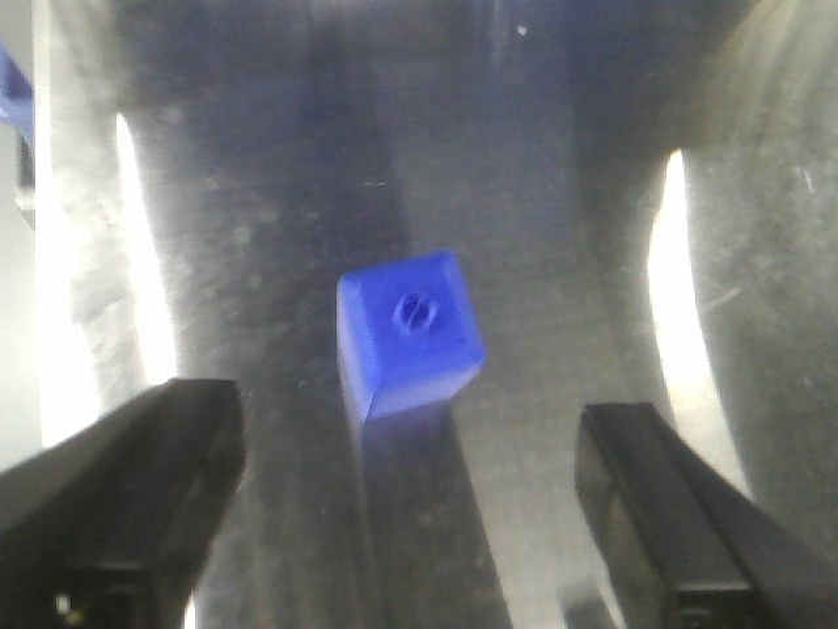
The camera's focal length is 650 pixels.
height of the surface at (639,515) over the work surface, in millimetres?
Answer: Its height is 203 mm.
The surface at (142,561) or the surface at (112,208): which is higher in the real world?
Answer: It's the surface at (142,561).
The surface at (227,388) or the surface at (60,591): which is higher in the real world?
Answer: It's the surface at (60,591).
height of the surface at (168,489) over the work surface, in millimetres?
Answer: It's 196 mm up.
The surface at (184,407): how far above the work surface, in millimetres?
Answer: It's 183 mm up.
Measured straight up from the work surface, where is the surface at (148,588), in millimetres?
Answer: Its height is 204 mm.
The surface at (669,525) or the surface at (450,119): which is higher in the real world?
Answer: The surface at (669,525) is higher.
